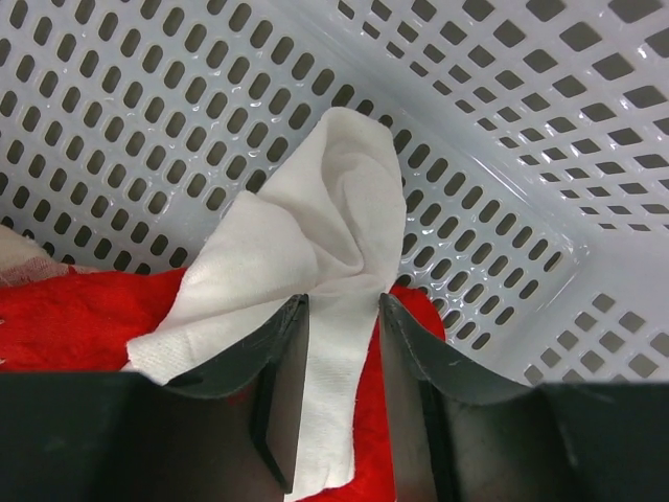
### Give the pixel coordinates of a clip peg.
I'd need a view that shows the clip peg, and this one doesn't.

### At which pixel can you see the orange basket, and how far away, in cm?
I can't tell, because I don't see any orange basket.

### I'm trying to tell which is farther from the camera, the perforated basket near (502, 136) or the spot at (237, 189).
That would be the spot at (237, 189).

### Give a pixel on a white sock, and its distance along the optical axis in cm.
(335, 230), 14.8 cm

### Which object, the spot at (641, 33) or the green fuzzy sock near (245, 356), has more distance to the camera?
I can't spot any green fuzzy sock.

